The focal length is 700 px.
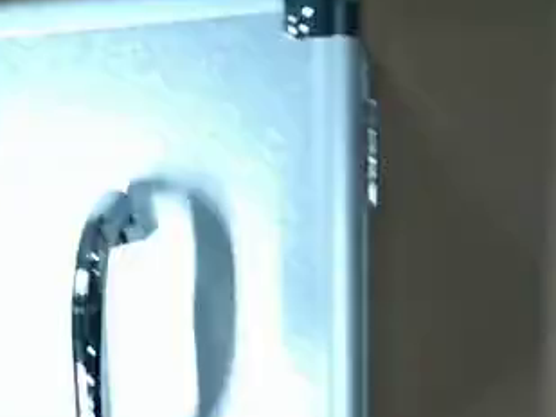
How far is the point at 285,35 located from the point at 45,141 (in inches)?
3.39

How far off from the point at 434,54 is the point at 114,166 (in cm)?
19.9

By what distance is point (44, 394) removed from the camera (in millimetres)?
240

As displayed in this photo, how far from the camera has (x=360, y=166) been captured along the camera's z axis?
0.751 feet

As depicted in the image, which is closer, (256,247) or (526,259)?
(256,247)

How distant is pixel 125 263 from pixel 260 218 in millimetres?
48

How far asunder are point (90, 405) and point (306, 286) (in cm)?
7.9

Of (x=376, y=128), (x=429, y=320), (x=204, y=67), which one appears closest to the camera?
(x=204, y=67)

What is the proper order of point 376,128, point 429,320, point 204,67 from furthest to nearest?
point 429,320 > point 376,128 > point 204,67

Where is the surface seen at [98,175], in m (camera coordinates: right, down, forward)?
(-0.061, -0.011, 0.231)

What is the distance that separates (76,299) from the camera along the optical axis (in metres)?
0.193

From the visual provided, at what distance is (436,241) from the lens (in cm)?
37.6

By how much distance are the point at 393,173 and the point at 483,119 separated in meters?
0.050

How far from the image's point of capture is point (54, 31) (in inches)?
8.96

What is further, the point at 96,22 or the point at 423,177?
the point at 423,177

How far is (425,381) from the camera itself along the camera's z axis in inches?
15.10

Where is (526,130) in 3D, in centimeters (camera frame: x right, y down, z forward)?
(12.0, -3.7, 36.6)

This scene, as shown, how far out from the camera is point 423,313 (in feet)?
1.248

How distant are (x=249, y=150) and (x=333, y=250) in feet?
0.137

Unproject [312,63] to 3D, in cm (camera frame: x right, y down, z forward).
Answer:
(0.9, -4.4, 22.0)

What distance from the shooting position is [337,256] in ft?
0.746

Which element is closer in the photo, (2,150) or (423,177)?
(2,150)

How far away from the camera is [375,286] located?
1.252 feet
